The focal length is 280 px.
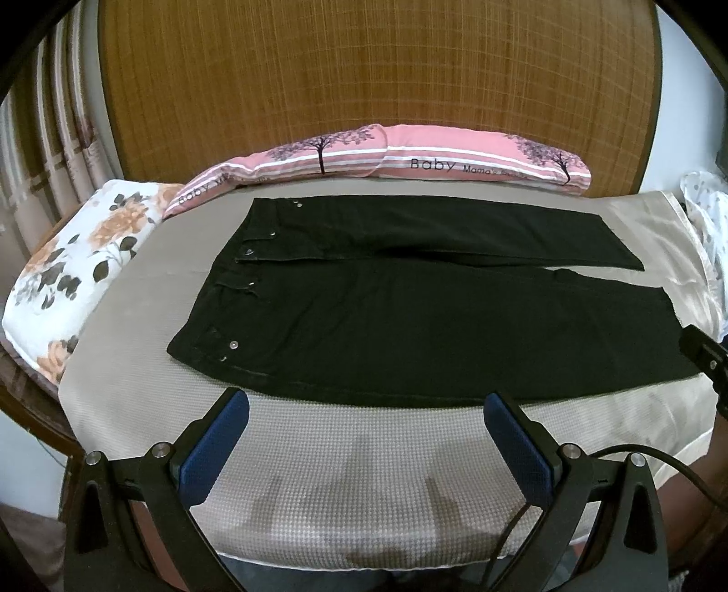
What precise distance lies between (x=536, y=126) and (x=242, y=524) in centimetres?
97.8

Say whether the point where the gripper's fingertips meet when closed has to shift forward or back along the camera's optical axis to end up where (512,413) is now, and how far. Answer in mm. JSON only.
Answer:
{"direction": "back", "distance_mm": 43}

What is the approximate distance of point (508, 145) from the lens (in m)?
0.52

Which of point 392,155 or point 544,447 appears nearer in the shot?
point 544,447

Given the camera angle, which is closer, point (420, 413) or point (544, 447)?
point (544, 447)

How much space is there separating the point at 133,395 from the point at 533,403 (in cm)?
43.2

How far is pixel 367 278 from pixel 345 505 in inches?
9.68

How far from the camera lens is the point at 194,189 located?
0.55 m

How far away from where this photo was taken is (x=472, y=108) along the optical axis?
56.4cm

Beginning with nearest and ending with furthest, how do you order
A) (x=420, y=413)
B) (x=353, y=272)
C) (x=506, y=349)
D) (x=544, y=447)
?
(x=544, y=447) < (x=420, y=413) < (x=506, y=349) < (x=353, y=272)

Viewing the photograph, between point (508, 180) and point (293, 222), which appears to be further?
point (508, 180)

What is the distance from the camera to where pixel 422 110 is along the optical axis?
0.59m

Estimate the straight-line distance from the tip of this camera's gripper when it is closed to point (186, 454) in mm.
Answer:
86

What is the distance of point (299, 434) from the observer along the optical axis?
21.5 centimetres

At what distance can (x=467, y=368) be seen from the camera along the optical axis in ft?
0.82

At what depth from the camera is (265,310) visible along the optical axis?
0.993 feet

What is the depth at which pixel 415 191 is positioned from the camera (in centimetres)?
51.5

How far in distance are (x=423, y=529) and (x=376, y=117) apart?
0.81 meters

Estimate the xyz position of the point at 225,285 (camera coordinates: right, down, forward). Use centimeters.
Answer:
(-17.8, -3.1, 32.8)

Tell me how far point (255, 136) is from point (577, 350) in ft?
2.91

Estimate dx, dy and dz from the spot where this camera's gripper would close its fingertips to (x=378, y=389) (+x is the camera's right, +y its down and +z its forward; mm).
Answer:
(12, 35, 110)

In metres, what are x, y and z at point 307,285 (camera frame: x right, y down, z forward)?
(-0.069, -0.029, 0.333)

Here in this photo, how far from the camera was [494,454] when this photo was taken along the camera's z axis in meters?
0.19

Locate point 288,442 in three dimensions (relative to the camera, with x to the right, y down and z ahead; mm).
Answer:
(-64, 111, 210)

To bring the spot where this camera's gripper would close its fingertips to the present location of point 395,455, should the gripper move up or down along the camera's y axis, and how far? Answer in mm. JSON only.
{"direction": "down", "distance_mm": 81}

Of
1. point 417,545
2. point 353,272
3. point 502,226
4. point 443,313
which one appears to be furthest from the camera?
point 502,226

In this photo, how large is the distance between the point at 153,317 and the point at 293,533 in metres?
0.33
